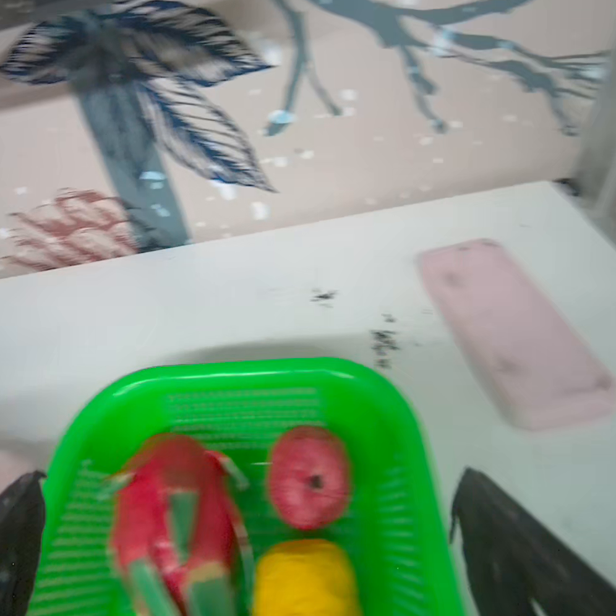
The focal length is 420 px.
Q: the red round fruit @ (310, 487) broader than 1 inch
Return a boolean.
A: true
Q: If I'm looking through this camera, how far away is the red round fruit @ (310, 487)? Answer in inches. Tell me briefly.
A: About 11.6 inches.
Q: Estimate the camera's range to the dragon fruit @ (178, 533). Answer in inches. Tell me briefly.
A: Roughly 10.4 inches from the viewpoint.
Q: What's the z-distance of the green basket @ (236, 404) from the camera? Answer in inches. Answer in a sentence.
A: The green basket @ (236, 404) sits about 13.6 inches away.
